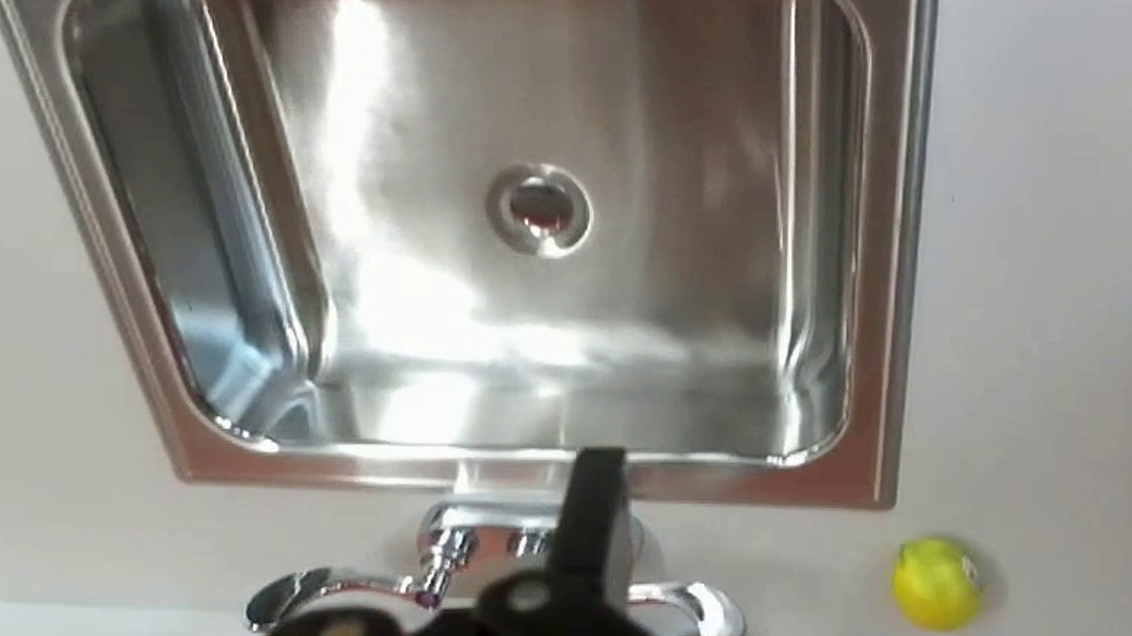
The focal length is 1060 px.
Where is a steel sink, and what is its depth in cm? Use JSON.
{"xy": [915, 217], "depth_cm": 57.0}
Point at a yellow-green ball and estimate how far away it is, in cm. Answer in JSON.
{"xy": [937, 585], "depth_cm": 65.8}
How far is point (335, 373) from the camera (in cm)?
75.2
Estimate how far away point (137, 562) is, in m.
0.778
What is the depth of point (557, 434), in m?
0.701
